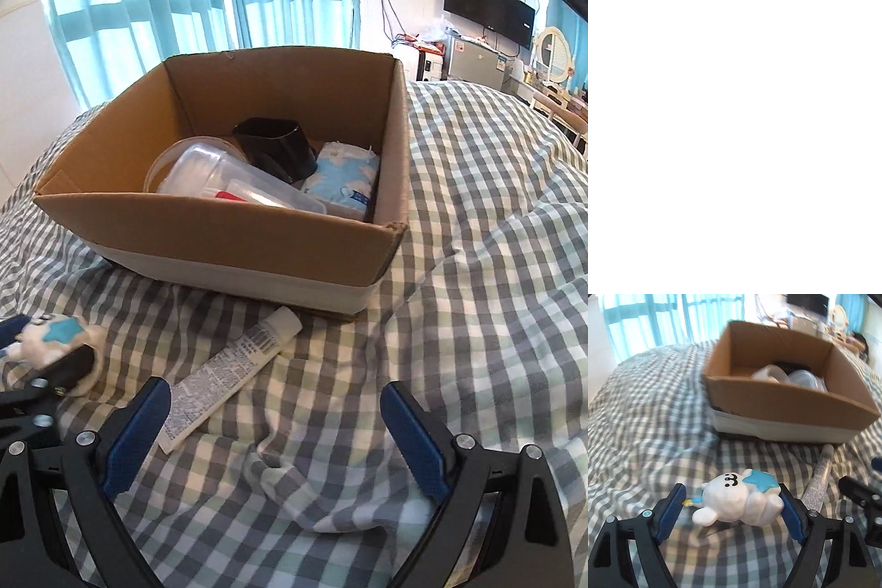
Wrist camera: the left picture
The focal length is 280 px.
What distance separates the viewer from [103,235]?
137mm

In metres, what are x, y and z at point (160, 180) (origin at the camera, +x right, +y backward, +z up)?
(-0.102, -0.185, 0.089)

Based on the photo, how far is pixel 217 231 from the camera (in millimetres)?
109

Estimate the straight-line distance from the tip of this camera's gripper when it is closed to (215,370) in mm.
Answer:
50

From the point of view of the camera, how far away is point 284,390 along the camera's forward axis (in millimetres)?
153

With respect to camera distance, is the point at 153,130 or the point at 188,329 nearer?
the point at 188,329

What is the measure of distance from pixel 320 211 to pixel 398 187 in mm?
68

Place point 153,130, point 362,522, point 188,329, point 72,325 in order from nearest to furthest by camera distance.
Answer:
point 362,522 → point 72,325 → point 188,329 → point 153,130

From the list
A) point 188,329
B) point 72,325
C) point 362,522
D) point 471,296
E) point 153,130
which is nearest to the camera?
point 362,522

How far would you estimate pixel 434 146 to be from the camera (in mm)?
219

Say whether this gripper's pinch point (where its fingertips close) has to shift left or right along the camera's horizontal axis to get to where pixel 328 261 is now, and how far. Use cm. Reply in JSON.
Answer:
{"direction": "right", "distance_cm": 2.0}

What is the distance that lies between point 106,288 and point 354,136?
264 millimetres

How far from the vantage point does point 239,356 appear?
0.161 meters

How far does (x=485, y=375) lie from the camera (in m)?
0.113

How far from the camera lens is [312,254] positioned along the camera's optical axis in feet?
0.357

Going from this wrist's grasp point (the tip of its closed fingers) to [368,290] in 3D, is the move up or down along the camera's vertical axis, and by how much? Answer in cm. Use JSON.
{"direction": "up", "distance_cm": 4.3}

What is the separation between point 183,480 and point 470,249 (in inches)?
9.40

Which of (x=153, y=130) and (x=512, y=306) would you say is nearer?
(x=512, y=306)

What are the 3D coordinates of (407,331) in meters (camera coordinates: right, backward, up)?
(0.070, -0.161, -0.022)

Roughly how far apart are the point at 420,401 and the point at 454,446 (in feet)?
0.239

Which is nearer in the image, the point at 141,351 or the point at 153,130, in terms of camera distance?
the point at 141,351

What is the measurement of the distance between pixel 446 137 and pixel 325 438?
0.287m

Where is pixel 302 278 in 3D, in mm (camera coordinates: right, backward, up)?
(4, -131, 7)

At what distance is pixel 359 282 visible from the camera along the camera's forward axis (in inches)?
4.79

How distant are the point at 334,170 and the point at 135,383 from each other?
216mm

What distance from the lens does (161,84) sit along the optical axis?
0.618 feet

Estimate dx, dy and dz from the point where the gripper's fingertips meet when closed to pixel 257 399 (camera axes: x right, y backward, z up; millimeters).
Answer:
(-13, -20, -18)
